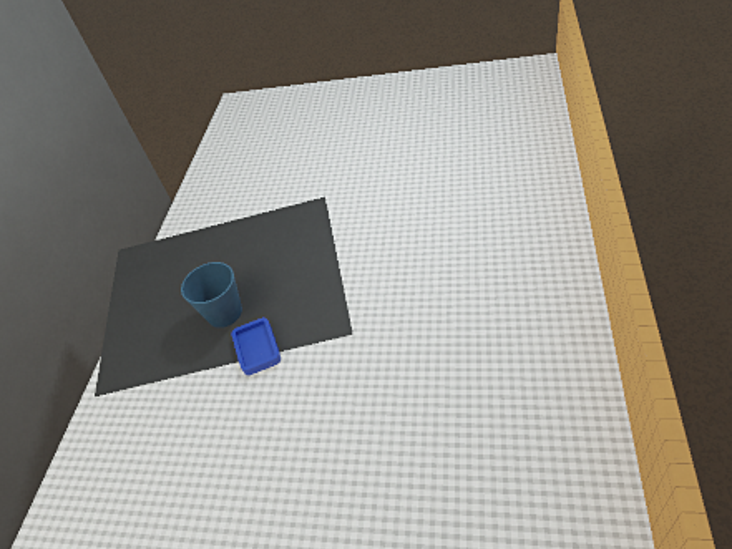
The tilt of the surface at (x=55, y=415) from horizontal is 90 deg.
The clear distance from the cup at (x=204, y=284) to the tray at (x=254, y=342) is 2.4 centimeters.
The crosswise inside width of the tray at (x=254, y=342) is 4.9 centimeters.
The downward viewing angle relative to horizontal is 47 deg.
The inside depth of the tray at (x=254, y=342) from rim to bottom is 0.9 centimeters.
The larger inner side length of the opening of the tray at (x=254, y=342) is 7.5 centimeters.
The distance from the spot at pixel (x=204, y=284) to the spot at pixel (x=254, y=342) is 13.8 centimeters.
